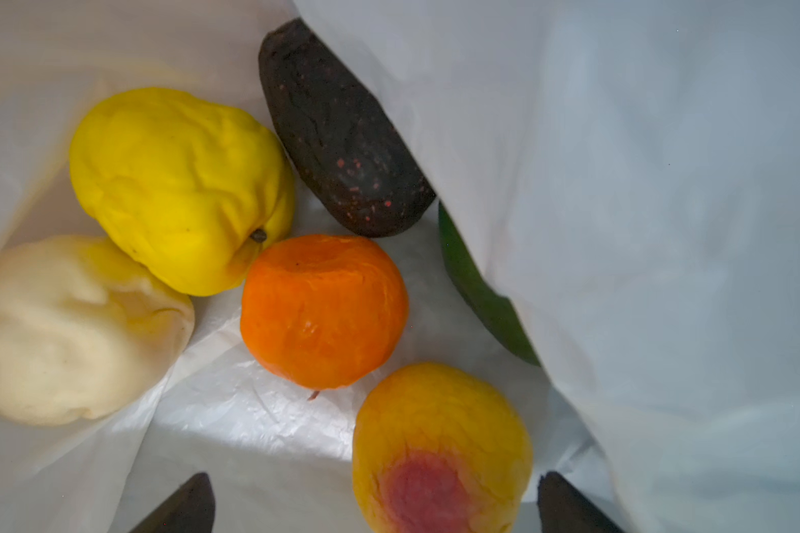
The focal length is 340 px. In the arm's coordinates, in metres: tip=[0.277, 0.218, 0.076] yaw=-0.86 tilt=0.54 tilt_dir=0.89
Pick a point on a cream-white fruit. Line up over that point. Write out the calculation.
Cream-white fruit: at (67, 332)
Spot straight below the gripper: (382, 473)
Error right in the image ≈ -0.109 m
Error up in the image ≈ 0.039 m
Image right, in the arm's axes = (cos(yaw), sin(yaw)) = (cos(-0.86), sin(-0.86)) = (0.652, -0.758)
Image up, in the arm's axes = (-sin(yaw), cos(yaw)) = (0.758, 0.652)
Move = error right * image right + error up * image up = -0.109 * (0.652, -0.758) + 0.039 * (0.758, 0.652) = (-0.042, 0.108) m
New position = tip + move = (0.277, 0.218) + (-0.042, 0.108) = (0.235, 0.326) m
Length of the move = sqrt((-0.042)^2 + 0.108^2) = 0.116 m
Lined up already (within 0.02 m)? 0.116 >= 0.02, so no
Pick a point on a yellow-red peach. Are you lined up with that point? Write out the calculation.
Yellow-red peach: at (443, 469)
Spot straight below the gripper: (382, 473)
Error right in the image ≈ 0.019 m
Error up in the image ≈ 0.002 m
Image right, in the arm's axes = (cos(yaw), sin(yaw)) = (cos(-0.86), sin(-0.86)) = (0.652, -0.758)
Image up, in the arm's axes = (-sin(yaw), cos(yaw)) = (0.758, 0.652)
Move = error right * image right + error up * image up = 0.019 * (0.652, -0.758) + 0.002 * (0.758, 0.652) = (0.014, -0.013) m
New position = tip + move = (0.277, 0.218) + (0.014, -0.013) = (0.291, 0.205) m
Length of the move = sqrt(0.014^2 + (-0.013)^2) = 0.019 m
Lined up (within 0.02 m)? 0.019 < 0.02, so yes
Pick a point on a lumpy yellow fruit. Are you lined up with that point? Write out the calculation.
Lumpy yellow fruit: at (178, 189)
Spot straight below the gripper: (382, 473)
Error right in the image ≈ -0.066 m
Error up in the image ≈ 0.083 m
Image right, in the arm's axes = (cos(yaw), sin(yaw)) = (cos(-0.86), sin(-0.86)) = (0.652, -0.758)
Image up, in the arm's axes = (-sin(yaw), cos(yaw)) = (0.758, 0.652)
Move = error right * image right + error up * image up = -0.066 * (0.652, -0.758) + 0.083 * (0.758, 0.652) = (0.020, 0.104) m
New position = tip + move = (0.277, 0.218) + (0.020, 0.104) = (0.297, 0.322) m
Length of the move = sqrt(0.020^2 + 0.104^2) = 0.106 m
Lined up (within 0.02 m)? 0.106 >= 0.02, so no
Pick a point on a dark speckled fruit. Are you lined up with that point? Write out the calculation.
Dark speckled fruit: at (342, 132)
Spot straight below the gripper: (382, 473)
Error right in the image ≈ -0.013 m
Error up in the image ≈ 0.103 m
Image right, in the arm's axes = (cos(yaw), sin(yaw)) = (cos(-0.86), sin(-0.86)) = (0.652, -0.758)
Image up, in the arm's axes = (-sin(yaw), cos(yaw)) = (0.758, 0.652)
Move = error right * image right + error up * image up = -0.013 * (0.652, -0.758) + 0.103 * (0.758, 0.652) = (0.070, 0.077) m
New position = tip + move = (0.277, 0.218) + (0.070, 0.077) = (0.347, 0.295) m
Length of the move = sqrt(0.070^2 + 0.077^2) = 0.104 m
Lined up (within 0.02 m)? 0.104 >= 0.02, so no
